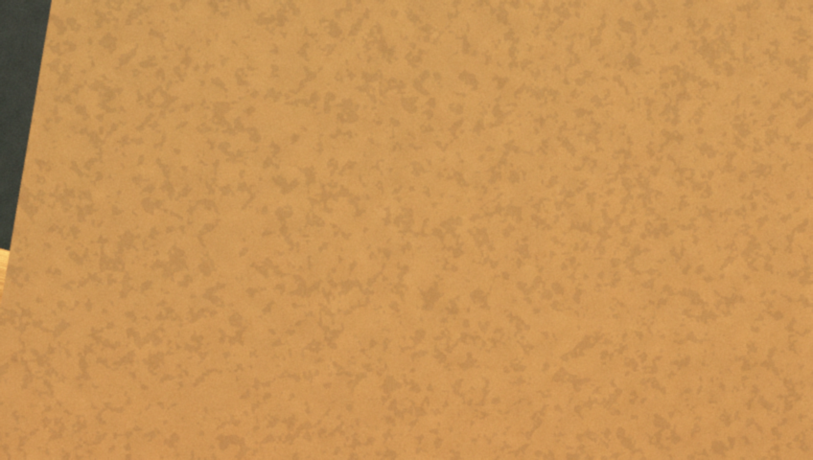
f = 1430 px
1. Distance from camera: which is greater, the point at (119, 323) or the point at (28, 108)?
The point at (28, 108).
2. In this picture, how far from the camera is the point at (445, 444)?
About 30.1 cm.
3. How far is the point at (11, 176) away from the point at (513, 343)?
About 247.3 cm.
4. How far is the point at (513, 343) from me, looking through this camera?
About 30.0 cm.
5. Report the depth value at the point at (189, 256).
About 28.8 cm.
